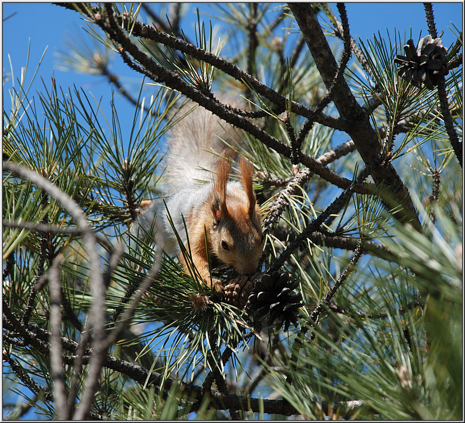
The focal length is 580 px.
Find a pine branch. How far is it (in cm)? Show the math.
Position in the image: (167, 383)
Endpoints: (12, 326), (350, 412)
Apparent size = sqrt((350 - 12)^2 + (412 - 326)^2) = 349 px
True size ≈ 26.0 cm
Distance = focal length * true size / apparent size = 580 * 26.0 / 349 = 43.2 cm
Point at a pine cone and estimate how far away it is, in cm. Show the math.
Position in the image: (276, 299)
Endpoints: (261, 276), (296, 326)
Apparent size = sqrt((296 - 261)^2 + (326 - 276)^2) = 61 px
True size ≈ 4.4 cm
Distance = focal length * true size / apparent size = 580 * 4.4 / 61 = 41.8 cm
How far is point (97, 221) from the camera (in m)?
0.585
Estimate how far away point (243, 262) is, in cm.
52.9
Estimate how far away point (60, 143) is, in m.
0.485
